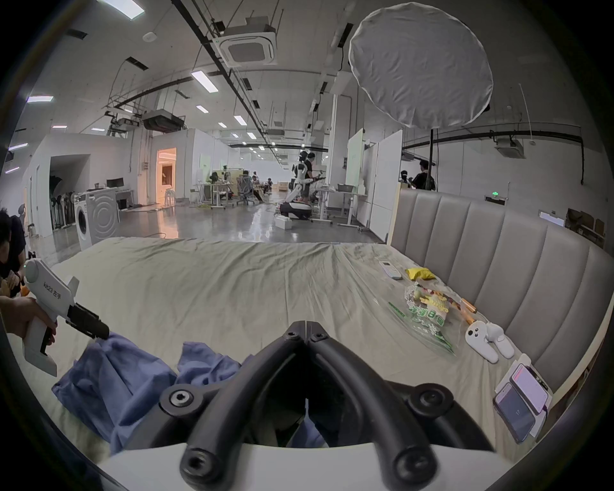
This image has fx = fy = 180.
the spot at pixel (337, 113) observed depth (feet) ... 16.1
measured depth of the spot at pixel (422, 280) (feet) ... 2.0
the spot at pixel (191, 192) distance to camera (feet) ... 18.5
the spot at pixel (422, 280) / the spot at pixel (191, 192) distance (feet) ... 23.5
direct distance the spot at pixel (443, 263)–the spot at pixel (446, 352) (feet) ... 1.4
